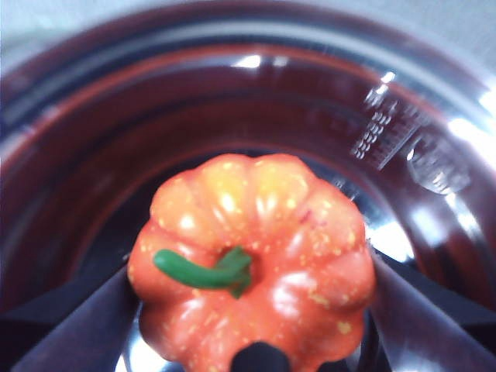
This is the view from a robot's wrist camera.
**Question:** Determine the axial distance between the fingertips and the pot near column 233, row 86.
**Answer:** Roughly 6.0 cm.

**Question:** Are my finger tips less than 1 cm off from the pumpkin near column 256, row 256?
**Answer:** No.

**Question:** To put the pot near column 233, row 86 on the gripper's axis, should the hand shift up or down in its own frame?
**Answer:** Up.

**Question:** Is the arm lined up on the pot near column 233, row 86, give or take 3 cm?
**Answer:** No.

